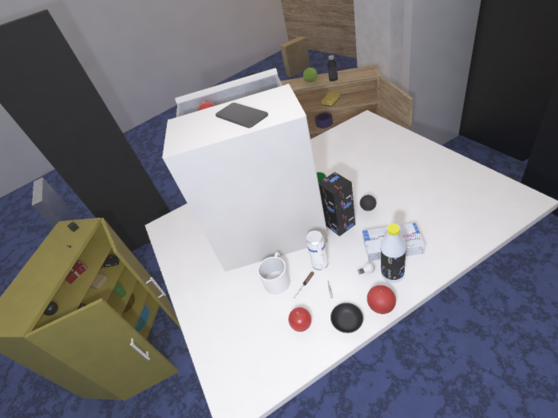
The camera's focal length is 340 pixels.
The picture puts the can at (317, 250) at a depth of 97.5 centimeters.
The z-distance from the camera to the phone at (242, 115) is 85.5 centimeters.
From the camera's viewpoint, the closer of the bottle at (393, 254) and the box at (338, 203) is the bottle.
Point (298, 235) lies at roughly 107.3 centimeters from the camera.
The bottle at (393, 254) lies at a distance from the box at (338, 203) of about 23.4 centimeters.
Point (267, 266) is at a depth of 105.0 centimeters.
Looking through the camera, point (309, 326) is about 90.0 centimeters away.
